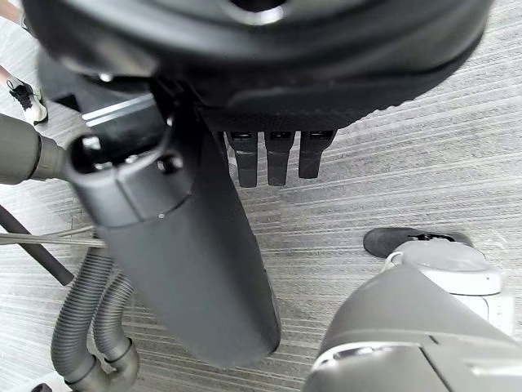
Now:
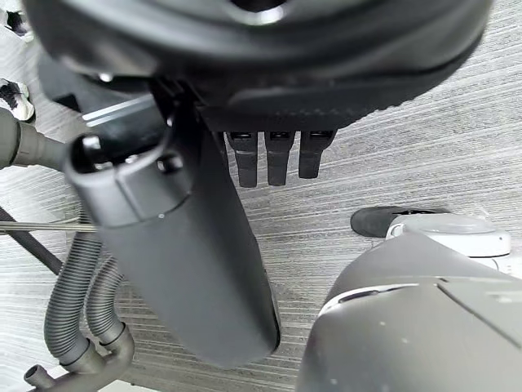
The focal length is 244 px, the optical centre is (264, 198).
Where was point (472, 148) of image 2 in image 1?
[491, 173]
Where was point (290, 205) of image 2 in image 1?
[301, 221]
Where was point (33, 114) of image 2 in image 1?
[46, 117]
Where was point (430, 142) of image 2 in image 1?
[448, 165]
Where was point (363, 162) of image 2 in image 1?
[378, 182]
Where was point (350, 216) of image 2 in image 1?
[363, 236]
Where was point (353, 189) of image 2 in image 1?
[367, 208]
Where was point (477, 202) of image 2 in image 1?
[495, 228]
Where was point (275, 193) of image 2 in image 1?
[286, 207]
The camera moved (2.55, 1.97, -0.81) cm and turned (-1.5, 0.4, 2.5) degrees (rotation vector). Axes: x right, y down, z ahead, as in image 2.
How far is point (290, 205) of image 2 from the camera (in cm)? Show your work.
Match in image 1: (301, 221)
Lens distortion: small
Corrected for the turn = (301, 221) rotated by (1.5, -0.4, -2.5) degrees = (300, 213)
Shift in x = 300 - 290 = 10 px
Pixels from centre = 300 - 264 = 36 px
Depth = (focal length × move right - pixels from centre × move ahead) / shift = (244 × 2.55 - 36 × (-0.81)) / 10 = (622.2 - (-29.16)) / 10 = 651.36 / 10 = 65.1 cm
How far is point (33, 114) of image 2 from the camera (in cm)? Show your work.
Match in image 1: (46, 117)
Lens distortion: small
Corrected for the turn = (46, 117) rotated by (1.5, -0.4, -2.5) degrees = (37, 119)
Shift in y = 119 - 114 = 5 px, too small to triangulate
Depth ≈ 102.9 cm
